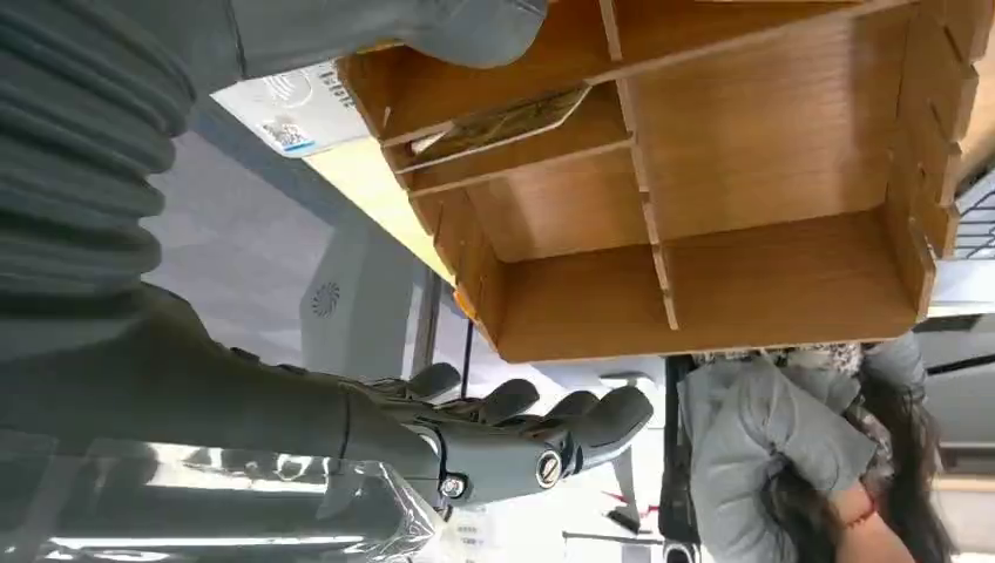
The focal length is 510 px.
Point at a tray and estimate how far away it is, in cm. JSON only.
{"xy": [728, 201], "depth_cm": 24.3}
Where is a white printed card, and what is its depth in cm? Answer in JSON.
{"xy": [288, 110], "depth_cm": 26.6}
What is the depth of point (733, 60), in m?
0.197
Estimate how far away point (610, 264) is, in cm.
27.5
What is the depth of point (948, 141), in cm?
16.4
